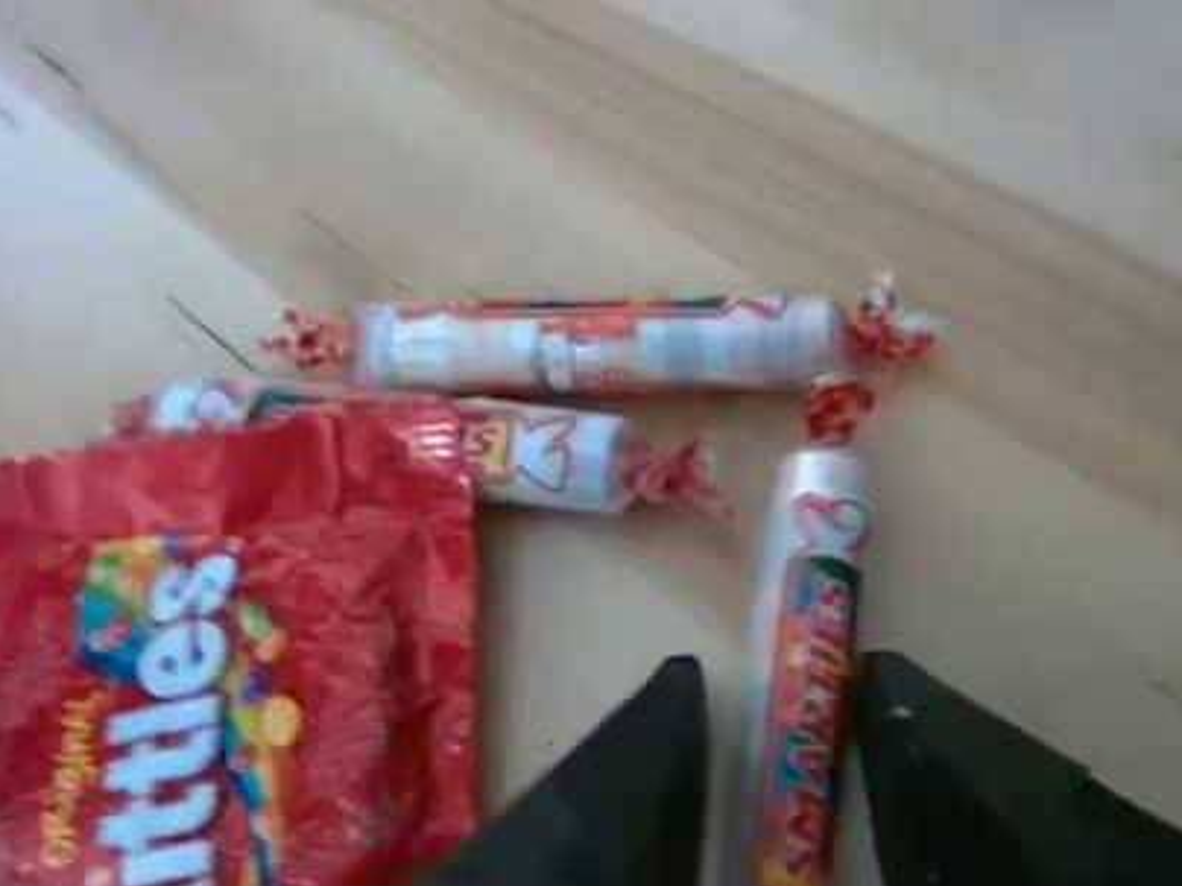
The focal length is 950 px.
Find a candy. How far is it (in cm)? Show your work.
Position in the image: (709, 343)
Edges: (300, 362), (931, 326)
Size in pixels = √((931 - 300)² + (362 - 326)²) = 632 px
Physical size ≈ 8.3 cm
Distance = focal length × physical size / size in pixels = 950 × 8.3 / 632 = 12.5 cm
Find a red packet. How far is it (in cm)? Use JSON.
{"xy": [188, 595], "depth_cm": 11.2}
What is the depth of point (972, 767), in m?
0.076
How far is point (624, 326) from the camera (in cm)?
11.8
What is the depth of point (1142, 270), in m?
0.125
